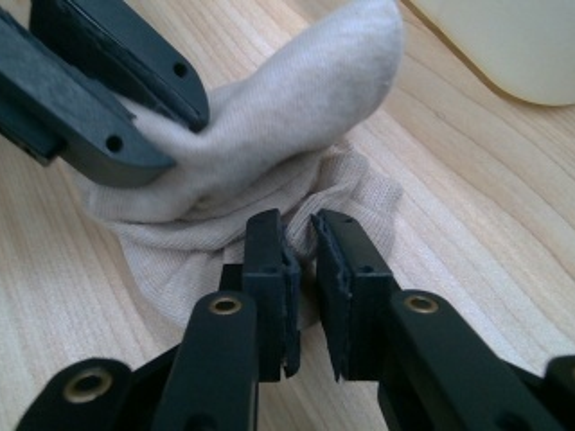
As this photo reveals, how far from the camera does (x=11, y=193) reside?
11.9 cm

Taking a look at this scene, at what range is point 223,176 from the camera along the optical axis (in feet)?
0.288

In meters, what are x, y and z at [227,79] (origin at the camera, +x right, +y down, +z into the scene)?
(-0.023, -0.051, 0.145)

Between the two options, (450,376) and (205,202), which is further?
(205,202)

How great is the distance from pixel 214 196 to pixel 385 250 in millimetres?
50

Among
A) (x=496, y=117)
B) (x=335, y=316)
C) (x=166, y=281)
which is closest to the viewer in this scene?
(x=335, y=316)

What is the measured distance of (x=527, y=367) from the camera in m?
0.110

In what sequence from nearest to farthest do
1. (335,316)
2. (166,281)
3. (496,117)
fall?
(335,316) → (166,281) → (496,117)

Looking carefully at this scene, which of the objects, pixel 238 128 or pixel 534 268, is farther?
pixel 534 268

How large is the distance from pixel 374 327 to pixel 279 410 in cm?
4.7

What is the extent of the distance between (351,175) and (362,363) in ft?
0.177

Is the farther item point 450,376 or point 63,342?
point 63,342

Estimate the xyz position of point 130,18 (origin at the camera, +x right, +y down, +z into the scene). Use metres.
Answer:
(-0.031, -0.039, 0.075)

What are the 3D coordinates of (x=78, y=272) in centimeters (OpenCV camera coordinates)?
(-6.1, 1.7, 11.1)

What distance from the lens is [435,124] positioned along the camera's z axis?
0.468 ft

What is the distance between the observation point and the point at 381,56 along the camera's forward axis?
74 millimetres

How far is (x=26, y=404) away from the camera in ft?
0.315

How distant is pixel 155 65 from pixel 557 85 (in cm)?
13.0

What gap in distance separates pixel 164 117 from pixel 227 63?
0.077m

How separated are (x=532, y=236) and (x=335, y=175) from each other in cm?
6.9

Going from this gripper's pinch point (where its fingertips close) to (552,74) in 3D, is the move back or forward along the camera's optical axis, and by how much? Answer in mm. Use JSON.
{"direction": "forward", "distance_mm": 19}

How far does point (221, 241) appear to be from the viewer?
9.6 cm

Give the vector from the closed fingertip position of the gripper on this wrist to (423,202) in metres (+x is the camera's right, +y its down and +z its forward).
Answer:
(0.041, -0.011, 0.016)

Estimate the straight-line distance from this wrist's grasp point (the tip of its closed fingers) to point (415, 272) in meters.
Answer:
0.038

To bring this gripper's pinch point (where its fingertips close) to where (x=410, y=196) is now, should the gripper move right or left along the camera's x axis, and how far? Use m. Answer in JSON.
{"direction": "right", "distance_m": 0.038}

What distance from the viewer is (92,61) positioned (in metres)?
0.079

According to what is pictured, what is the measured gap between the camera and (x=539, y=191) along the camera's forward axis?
13.4 cm
